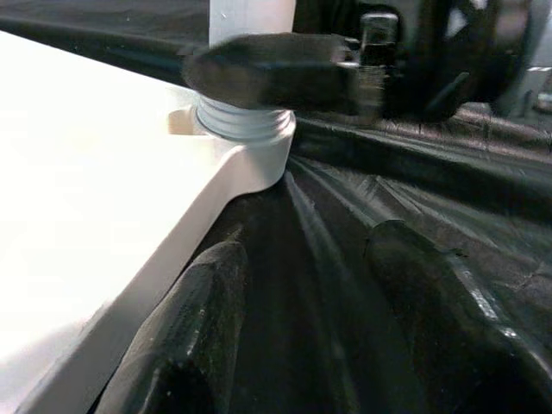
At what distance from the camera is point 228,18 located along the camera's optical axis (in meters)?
0.121

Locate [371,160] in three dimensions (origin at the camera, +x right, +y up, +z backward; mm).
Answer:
(57, 28, -220)

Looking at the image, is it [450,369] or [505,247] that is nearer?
[450,369]

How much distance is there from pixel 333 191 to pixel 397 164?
0.167 feet

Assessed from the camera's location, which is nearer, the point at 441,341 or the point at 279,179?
the point at 441,341

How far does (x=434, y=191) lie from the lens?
211mm

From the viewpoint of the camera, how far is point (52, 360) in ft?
0.307

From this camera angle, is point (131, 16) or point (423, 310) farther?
point (131, 16)

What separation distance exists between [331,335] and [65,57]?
0.202 metres

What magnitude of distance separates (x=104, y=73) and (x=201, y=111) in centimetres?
7.1

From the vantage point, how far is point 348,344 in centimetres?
13.6

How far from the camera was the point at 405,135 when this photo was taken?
0.755 feet

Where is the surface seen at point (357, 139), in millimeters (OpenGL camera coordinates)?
(50, 43, -224)

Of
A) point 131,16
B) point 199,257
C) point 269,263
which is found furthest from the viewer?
point 131,16

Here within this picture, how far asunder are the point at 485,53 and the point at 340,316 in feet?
0.349

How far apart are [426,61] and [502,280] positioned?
12.0cm

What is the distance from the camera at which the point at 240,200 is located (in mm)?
186

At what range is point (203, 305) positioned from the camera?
6.5 centimetres

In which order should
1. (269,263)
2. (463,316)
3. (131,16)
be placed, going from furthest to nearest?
(131,16), (269,263), (463,316)

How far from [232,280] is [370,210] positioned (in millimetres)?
131

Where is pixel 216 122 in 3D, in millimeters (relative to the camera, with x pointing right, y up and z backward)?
(-29, 38, -159)

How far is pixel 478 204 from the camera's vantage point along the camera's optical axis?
8.20 inches

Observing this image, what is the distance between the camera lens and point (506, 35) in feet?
0.345
